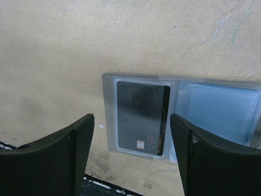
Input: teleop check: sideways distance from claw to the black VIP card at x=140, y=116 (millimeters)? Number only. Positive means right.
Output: +9
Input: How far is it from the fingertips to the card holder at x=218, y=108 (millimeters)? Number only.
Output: 79
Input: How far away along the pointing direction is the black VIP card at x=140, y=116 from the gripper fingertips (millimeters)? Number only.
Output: 13
